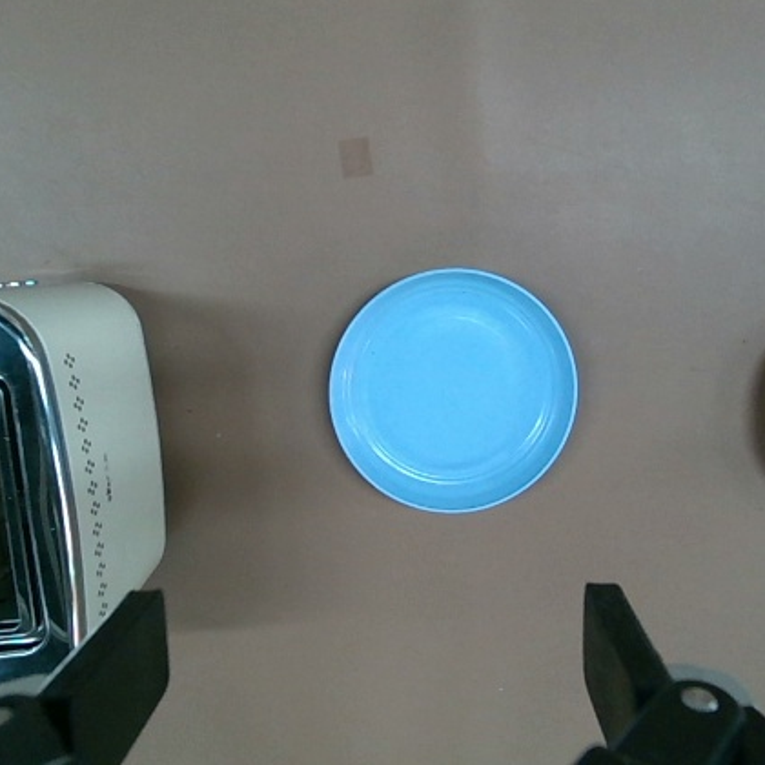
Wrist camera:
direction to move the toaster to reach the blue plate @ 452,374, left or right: right
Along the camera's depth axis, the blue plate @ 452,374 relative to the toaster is farther.
